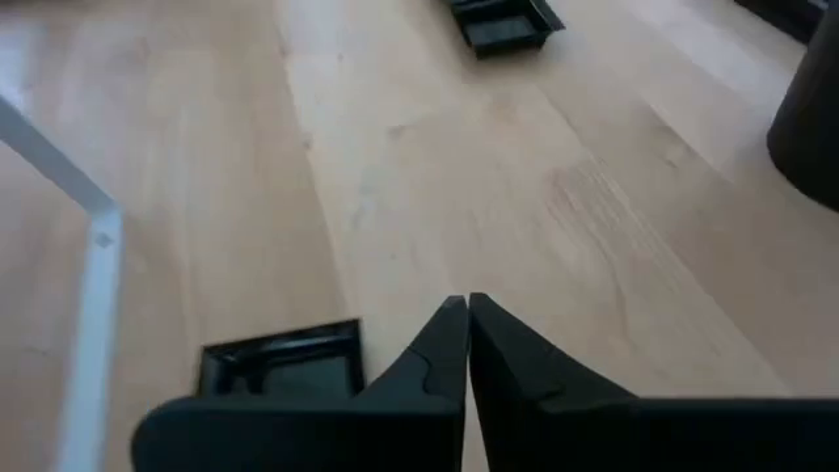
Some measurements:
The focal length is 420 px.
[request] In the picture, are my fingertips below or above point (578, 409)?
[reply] above
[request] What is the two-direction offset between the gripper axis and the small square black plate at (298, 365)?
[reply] left by 59 millimeters, down by 49 millimeters
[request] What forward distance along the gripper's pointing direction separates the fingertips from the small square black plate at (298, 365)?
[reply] ~43 millimeters
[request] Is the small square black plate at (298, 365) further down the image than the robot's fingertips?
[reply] yes
